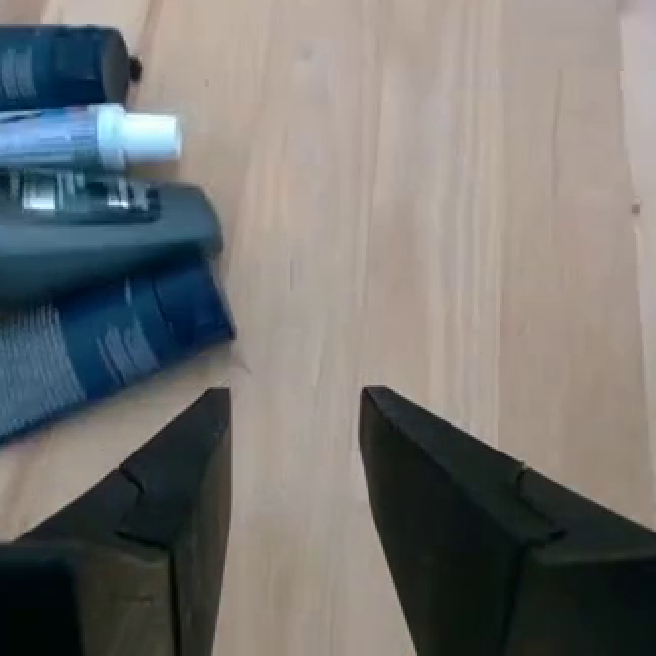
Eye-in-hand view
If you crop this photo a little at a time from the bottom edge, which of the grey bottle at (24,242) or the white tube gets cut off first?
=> the grey bottle
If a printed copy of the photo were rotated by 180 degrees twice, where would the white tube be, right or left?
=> left
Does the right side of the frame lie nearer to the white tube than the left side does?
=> no
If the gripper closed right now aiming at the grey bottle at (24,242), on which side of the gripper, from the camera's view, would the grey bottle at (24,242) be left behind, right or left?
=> left
